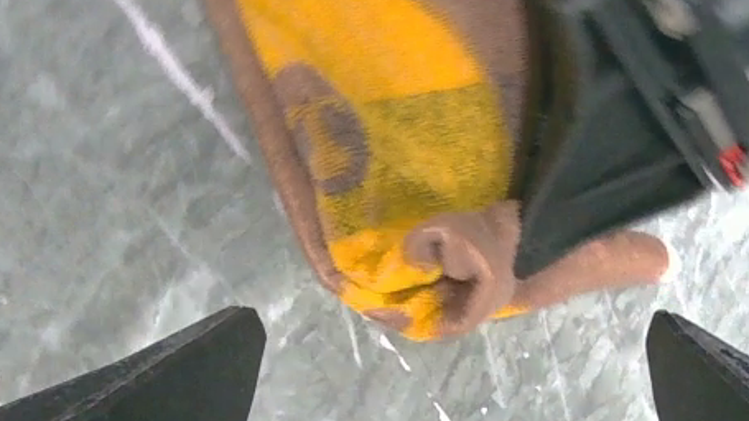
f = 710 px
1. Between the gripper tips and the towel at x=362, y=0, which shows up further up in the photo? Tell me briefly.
The towel at x=362, y=0 is further up in the photo.
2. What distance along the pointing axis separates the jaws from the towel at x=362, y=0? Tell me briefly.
0.147 m from the fingertips.
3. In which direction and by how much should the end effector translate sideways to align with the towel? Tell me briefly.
Around 0.037 m to the left.
